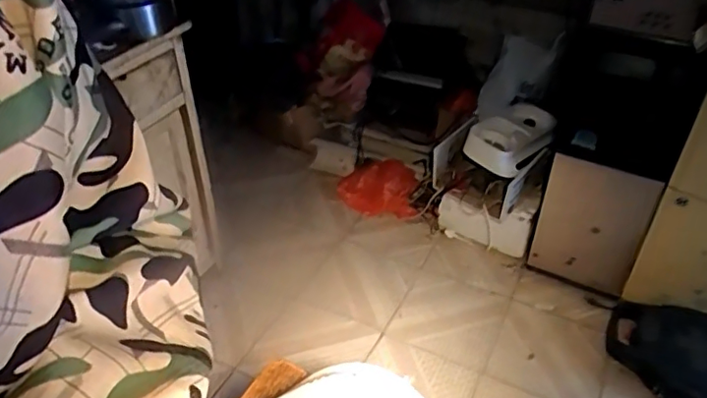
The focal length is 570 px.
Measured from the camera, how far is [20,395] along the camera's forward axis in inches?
11.37

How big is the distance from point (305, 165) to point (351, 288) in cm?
56.1

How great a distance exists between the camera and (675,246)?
138.8 cm

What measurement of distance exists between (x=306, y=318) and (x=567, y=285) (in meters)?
0.76

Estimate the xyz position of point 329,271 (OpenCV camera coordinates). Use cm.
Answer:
(-6.8, 21.7, 170.7)

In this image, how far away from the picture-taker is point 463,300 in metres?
1.63

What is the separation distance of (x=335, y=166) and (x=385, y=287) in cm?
53.9

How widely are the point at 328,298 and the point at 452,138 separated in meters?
0.59

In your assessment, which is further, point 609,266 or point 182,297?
point 609,266

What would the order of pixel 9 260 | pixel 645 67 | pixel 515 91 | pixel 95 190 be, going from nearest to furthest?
1. pixel 9 260
2. pixel 95 190
3. pixel 645 67
4. pixel 515 91

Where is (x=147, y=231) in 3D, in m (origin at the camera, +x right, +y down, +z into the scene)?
(-0.154, 0.024, 0.436)

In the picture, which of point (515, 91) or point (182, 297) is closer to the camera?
point (182, 297)

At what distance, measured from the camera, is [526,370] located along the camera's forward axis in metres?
1.46

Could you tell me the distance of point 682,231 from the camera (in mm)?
1357

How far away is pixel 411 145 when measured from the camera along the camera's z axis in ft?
6.32

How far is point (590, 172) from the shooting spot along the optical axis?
140.1cm

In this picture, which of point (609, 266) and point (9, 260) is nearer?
point (9, 260)

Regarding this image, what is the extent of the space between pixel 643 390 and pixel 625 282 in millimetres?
284

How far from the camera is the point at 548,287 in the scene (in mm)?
1640

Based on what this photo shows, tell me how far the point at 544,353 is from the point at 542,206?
0.40 meters

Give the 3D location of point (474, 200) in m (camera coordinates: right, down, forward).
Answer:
(0.351, 0.006, 1.629)

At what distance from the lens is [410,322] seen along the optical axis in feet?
5.02

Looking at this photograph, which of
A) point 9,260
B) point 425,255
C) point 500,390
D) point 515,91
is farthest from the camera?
point 425,255
